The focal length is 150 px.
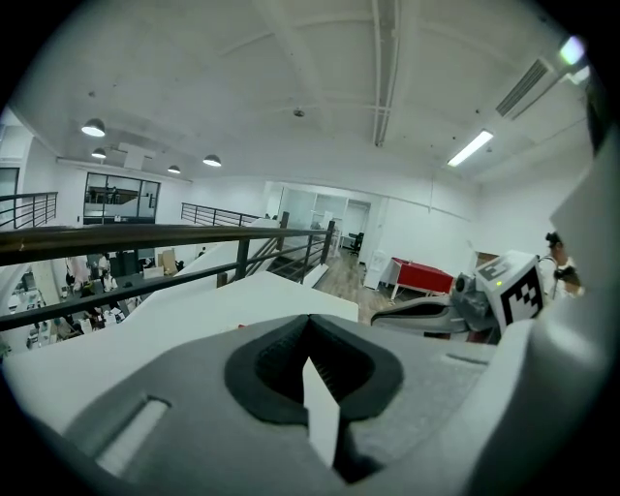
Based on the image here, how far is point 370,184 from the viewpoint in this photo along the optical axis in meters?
3.328

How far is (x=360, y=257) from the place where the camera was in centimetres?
527.6

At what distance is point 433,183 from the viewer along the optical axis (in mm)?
2823

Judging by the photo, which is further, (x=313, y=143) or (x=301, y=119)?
(x=313, y=143)

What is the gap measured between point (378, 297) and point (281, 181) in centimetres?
397.3

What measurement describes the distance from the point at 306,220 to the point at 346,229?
1798 mm

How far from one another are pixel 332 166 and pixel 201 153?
4.682 m

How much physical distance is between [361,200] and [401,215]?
6.643 feet

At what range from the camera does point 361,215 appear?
593.5 cm

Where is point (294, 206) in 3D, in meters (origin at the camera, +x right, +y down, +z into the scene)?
(-0.613, -1.577, 5.967)

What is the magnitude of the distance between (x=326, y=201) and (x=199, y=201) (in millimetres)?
5641

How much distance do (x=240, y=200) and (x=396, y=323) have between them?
5.507 m

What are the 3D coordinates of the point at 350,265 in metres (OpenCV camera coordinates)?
(1.364, 0.725, 4.776)

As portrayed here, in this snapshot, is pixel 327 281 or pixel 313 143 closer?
pixel 327 281

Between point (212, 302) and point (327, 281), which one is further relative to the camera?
point (327, 281)

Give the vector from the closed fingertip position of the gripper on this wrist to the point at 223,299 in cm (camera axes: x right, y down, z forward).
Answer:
(-35.6, 17.1, 40.8)

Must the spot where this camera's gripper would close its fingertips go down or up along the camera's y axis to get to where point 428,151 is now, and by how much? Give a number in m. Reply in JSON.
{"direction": "up", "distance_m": 2.307}

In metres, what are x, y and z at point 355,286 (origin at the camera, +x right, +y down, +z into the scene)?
(1.004, 0.928, 3.082)

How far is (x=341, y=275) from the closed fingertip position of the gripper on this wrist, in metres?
3.694

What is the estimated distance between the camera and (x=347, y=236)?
6228 mm

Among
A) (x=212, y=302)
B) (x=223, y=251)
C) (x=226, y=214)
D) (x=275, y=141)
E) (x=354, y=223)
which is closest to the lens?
(x=212, y=302)

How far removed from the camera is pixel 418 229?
3.081 m

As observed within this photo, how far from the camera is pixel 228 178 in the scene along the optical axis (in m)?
4.829

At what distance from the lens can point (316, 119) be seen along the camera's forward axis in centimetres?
284.8

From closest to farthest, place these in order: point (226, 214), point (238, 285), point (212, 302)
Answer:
point (212, 302) < point (238, 285) < point (226, 214)

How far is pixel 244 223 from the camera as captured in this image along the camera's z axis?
4.810 metres

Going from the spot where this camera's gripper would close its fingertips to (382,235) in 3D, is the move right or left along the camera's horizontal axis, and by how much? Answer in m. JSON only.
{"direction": "right", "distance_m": 1.786}
